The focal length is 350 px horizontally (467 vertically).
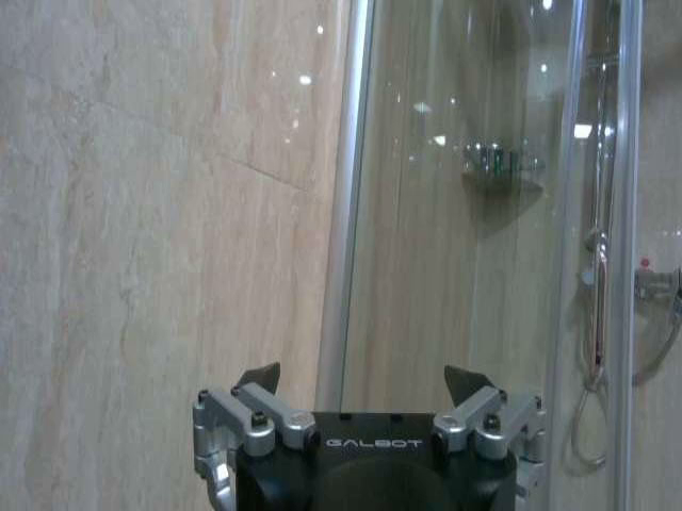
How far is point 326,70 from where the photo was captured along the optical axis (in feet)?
2.152

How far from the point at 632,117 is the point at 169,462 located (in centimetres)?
70.5

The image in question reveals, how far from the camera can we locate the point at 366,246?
0.690m

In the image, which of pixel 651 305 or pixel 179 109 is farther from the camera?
pixel 651 305

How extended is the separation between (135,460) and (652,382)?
1.289 metres

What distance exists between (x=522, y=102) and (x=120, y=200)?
1246 mm

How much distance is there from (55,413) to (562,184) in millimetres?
644

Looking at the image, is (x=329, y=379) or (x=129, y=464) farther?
(x=329, y=379)

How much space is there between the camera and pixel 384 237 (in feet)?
2.172

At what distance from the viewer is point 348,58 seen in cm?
69.9

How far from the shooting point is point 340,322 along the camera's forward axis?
2.130 ft

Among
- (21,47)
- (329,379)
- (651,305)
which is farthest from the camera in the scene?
(651,305)

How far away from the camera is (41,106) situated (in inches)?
13.44

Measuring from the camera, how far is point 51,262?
0.351 m

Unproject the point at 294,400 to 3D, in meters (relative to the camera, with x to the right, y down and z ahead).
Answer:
(-0.091, 0.191, 0.615)

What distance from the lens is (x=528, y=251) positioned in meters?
1.237

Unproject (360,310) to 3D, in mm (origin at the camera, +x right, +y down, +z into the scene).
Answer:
(29, 76, 667)

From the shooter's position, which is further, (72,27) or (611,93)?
(611,93)

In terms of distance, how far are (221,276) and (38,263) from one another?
0.661ft

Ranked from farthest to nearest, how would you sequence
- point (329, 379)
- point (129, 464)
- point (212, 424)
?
point (329, 379) > point (129, 464) > point (212, 424)

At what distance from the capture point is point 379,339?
0.649m

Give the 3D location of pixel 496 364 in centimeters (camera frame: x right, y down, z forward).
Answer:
(55.3, 29.5, 126.5)

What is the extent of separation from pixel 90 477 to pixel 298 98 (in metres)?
0.496
